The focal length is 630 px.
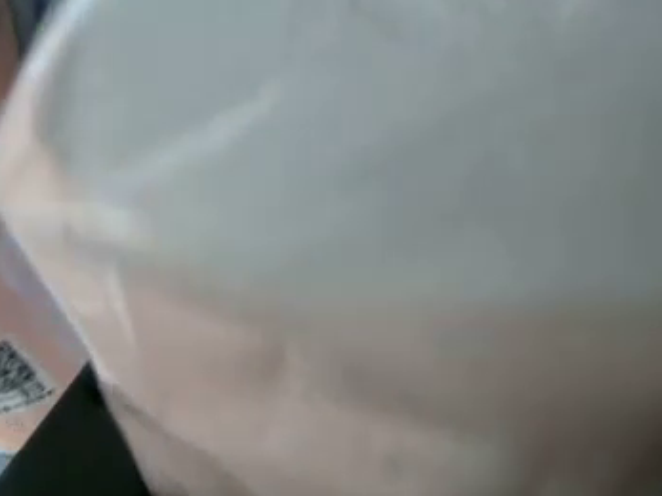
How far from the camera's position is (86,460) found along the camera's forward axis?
8.3cm

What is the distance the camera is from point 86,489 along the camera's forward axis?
79 mm

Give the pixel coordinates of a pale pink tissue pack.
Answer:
(487, 227)

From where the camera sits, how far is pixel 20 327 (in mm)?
189

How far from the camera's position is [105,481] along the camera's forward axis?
0.080 m

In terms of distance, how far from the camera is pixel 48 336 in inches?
7.82
